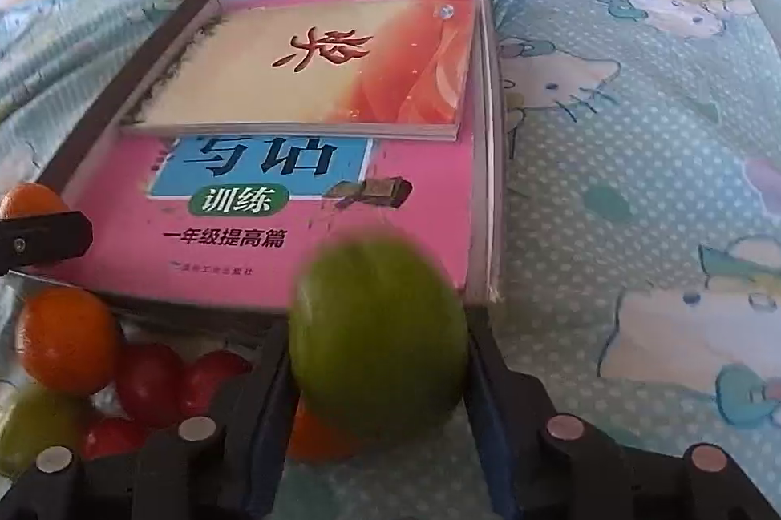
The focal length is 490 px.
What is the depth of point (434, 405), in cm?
9.9
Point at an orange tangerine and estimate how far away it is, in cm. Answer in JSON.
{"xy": [66, 338], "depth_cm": 13.2}
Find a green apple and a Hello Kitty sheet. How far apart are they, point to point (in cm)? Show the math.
Green apple: at (379, 336), depth: about 9.2 cm
Hello Kitty sheet: at (750, 208), depth: about 17.1 cm
Difference in the image plane: about 16.2 cm
Depth difference = 17.1 - 9.2 = 7.9 cm
Total distance = sqrt(difference in the image plane^2 + depth difference^2) = sqrt(16.2^2 + 7.9^2) = 18.0 cm
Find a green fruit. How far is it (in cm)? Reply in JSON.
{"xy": [29, 429], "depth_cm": 12.3}
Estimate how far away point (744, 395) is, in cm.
11.4
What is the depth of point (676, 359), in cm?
13.2
